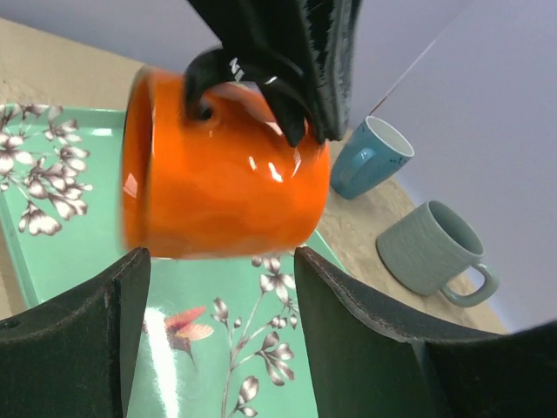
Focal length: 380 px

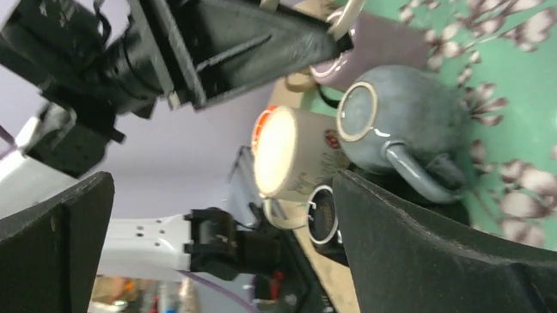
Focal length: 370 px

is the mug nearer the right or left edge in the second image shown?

right

